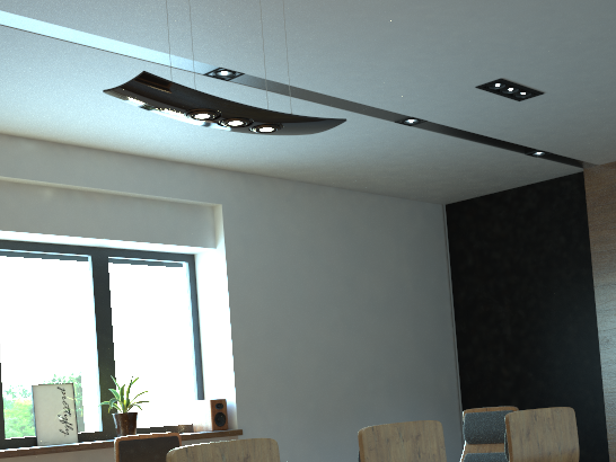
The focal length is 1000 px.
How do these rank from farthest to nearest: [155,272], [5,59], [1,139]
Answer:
[155,272]
[1,139]
[5,59]

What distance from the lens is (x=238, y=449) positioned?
252 centimetres

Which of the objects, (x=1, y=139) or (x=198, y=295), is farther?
(x=198, y=295)

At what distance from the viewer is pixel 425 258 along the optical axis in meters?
12.6

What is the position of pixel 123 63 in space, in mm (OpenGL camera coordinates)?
(-1284, 1158, -7319)

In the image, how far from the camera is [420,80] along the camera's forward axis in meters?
8.05

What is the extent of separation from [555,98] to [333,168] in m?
2.77

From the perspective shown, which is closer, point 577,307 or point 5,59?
point 5,59

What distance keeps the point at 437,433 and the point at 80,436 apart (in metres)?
6.67

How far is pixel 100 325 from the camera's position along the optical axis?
9.68 meters

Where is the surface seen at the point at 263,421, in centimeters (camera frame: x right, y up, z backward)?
(-46, -197, -1022)

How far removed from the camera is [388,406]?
457 inches

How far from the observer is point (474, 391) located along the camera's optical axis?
1241 cm

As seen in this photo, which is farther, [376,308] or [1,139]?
[376,308]

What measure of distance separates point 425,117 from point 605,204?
128 inches

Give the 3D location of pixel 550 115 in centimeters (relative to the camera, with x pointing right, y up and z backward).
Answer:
(222, 106, -923)

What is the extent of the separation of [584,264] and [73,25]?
6.93m

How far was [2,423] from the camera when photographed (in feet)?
28.9

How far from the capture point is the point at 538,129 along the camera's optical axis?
9661 mm

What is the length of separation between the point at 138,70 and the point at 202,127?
61.0 inches

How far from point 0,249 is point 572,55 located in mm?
5173

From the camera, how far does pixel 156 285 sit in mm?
10246

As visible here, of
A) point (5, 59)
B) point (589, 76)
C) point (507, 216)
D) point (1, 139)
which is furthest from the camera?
point (507, 216)
